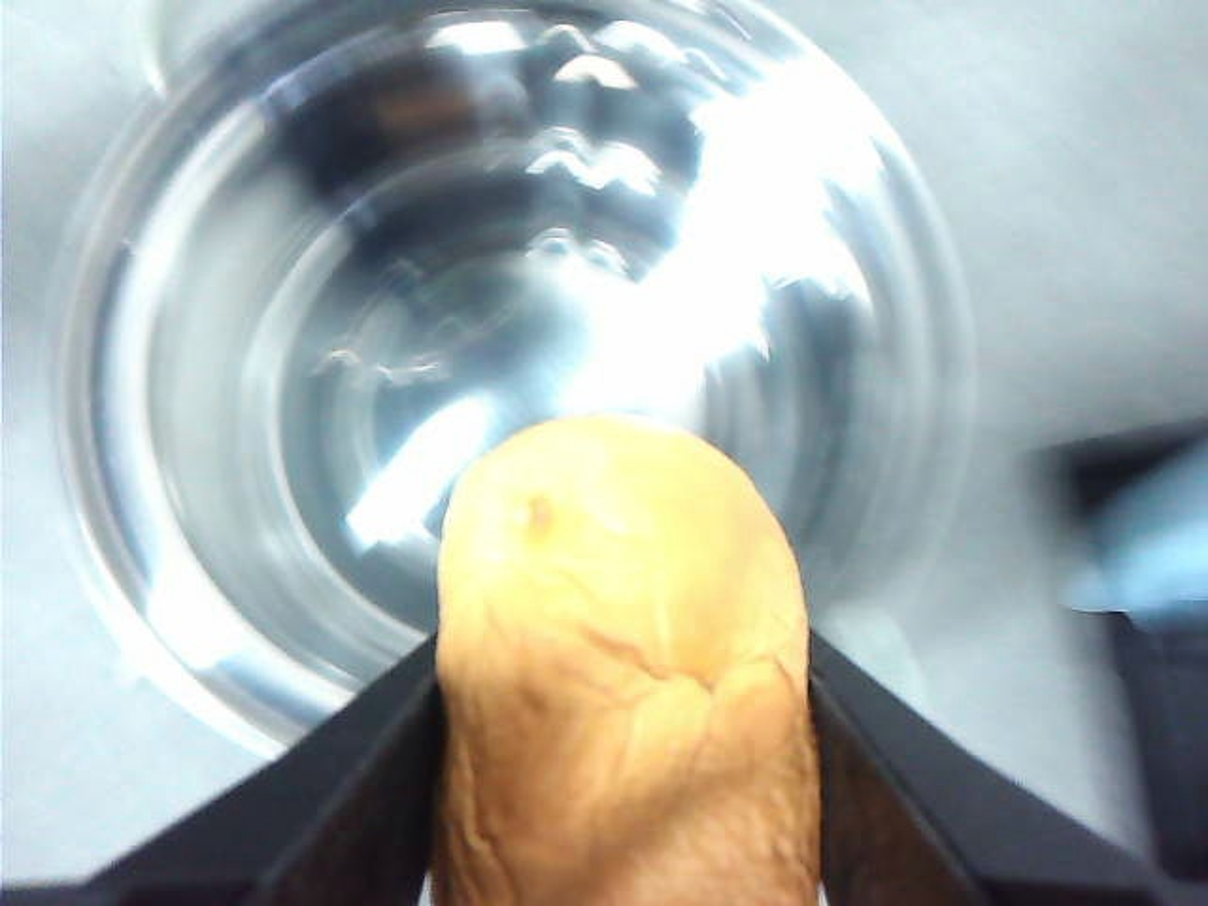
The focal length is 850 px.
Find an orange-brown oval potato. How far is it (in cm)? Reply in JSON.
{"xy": [631, 763], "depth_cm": 9.4}
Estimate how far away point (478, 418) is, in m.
0.34
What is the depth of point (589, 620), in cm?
9.7
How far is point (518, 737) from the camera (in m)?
0.10
